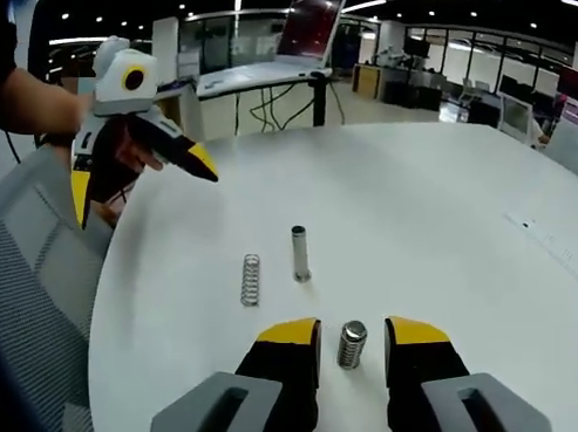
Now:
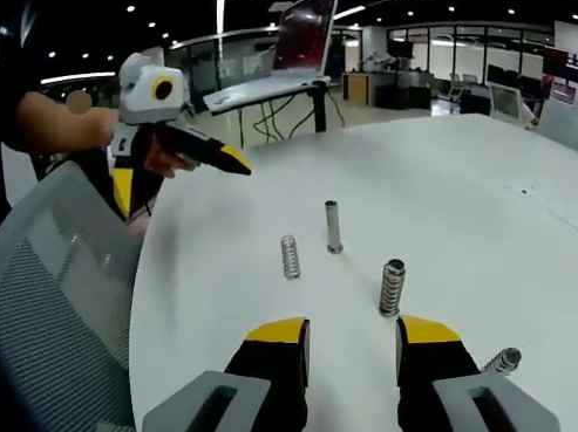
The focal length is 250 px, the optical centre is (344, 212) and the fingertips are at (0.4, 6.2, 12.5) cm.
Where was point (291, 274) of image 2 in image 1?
[249, 300]
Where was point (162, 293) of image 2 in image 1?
[123, 294]
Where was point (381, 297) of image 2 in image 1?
[340, 354]
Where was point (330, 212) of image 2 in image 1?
[297, 240]
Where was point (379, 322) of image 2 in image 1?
[338, 371]
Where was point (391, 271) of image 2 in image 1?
[349, 336]
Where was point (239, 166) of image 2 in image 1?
[207, 172]
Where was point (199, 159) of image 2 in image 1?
[168, 158]
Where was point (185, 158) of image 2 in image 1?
[155, 154]
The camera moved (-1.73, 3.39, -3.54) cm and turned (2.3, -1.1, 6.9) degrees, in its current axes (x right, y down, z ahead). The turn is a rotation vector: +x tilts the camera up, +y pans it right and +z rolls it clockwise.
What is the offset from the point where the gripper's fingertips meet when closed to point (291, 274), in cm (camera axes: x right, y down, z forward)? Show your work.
Same point in image 1: (249, 300)
Lens distortion: too large to triangulate
Depth ≈ 23.0 cm
Right of the camera ≈ -5.1 cm
Down from the camera ≈ 5.9 cm
Offset = (right, down, depth) - fingertips = (-5.1, 5.9, 23.0) - (0.4, 6.2, 12.5) = (-5.5, -0.3, 10.5) cm
Between the fingers? no
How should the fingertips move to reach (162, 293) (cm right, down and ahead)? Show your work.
Same point in image 1: (123, 294)
Lens distortion: too large to triangulate
Depth ≈ 20.4 cm
Right of the camera ≈ -19.5 cm
Down from the camera ≈ 8.7 cm
Offset = (right, down, depth) - fingertips = (-19.5, 8.7, 20.4) - (0.4, 6.2, 12.5) = (-19.9, 2.5, 7.9) cm
Between the fingers? no
